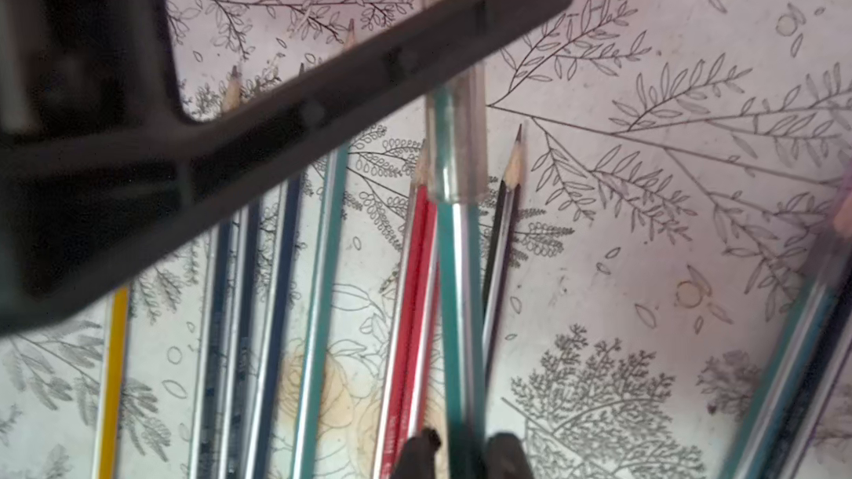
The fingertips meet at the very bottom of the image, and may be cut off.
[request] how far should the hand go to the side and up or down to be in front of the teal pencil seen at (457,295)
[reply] Left: 0.000 metres / up: 0.029 metres.
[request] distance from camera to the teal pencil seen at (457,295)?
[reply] About 0.092 metres.
